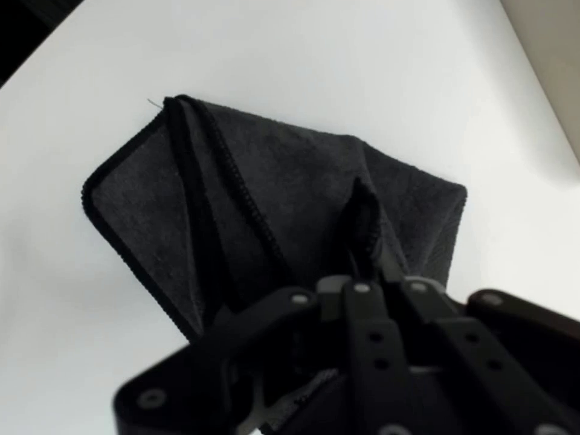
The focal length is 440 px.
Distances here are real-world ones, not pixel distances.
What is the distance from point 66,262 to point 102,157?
6.3 cm

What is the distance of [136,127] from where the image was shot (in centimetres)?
25.6

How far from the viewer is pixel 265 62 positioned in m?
0.26

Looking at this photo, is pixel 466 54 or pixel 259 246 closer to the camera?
pixel 259 246

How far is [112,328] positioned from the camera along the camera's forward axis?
24.5 centimetres

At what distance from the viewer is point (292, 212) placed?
19.5cm

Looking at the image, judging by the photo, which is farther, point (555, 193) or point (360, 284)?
point (555, 193)

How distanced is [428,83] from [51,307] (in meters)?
0.25

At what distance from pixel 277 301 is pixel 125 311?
158 millimetres

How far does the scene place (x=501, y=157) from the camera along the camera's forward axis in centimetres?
25.3

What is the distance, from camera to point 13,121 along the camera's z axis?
0.26 metres

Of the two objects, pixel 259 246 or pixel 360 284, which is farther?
pixel 259 246

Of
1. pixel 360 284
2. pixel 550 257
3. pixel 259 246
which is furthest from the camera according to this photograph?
pixel 550 257

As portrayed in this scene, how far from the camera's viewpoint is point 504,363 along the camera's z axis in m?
0.09

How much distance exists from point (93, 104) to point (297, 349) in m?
0.21

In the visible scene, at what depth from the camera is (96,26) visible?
262 millimetres

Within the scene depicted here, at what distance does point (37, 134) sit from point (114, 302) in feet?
0.36

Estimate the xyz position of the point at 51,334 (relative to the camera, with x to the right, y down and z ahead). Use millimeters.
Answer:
(-134, 65, 245)

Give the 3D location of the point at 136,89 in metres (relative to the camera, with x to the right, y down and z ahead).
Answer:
(-0.090, -0.075, 0.258)

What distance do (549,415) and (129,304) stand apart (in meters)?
0.22

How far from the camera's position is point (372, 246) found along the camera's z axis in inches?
6.22

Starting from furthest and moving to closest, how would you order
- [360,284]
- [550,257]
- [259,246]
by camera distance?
[550,257]
[259,246]
[360,284]

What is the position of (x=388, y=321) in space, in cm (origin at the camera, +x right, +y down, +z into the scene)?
(2.3, 2.4, 10.4)
